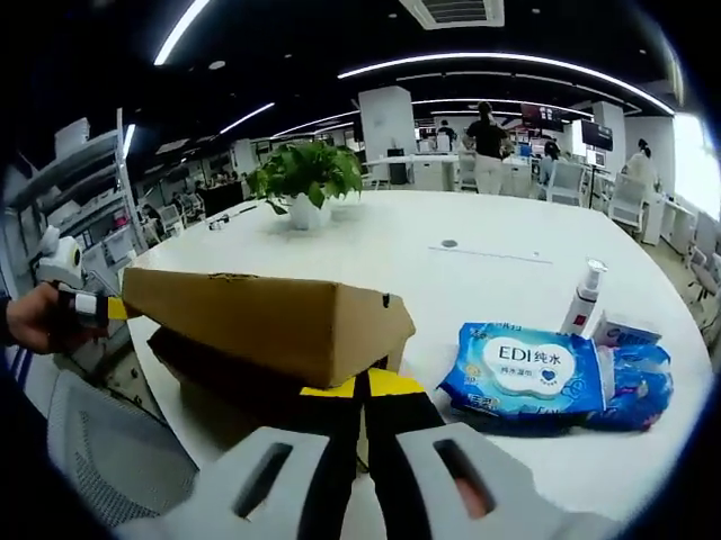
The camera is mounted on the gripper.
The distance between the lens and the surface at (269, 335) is 3.3in.
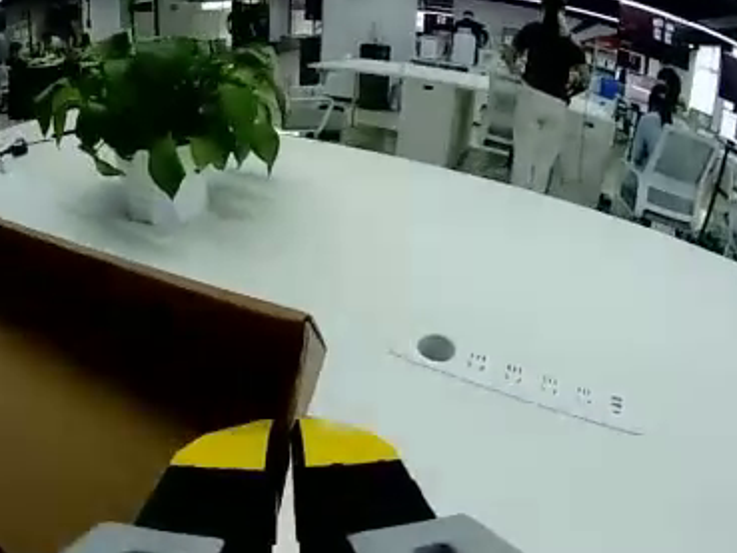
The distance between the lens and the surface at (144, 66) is 15.6in.
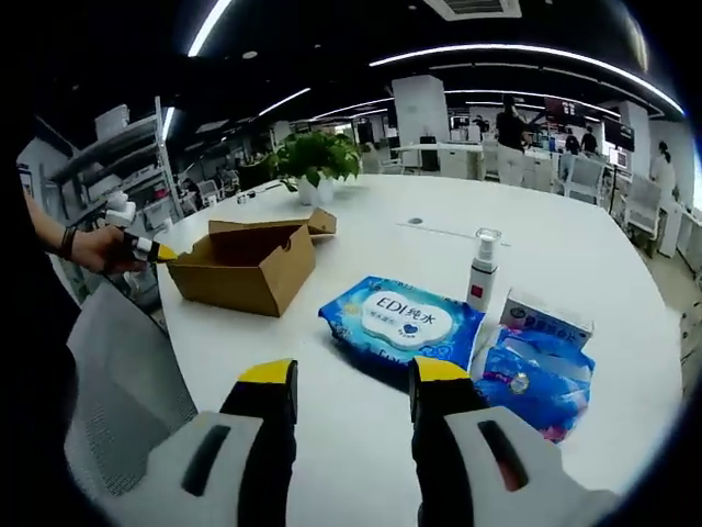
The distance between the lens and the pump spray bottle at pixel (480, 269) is 8.9in.
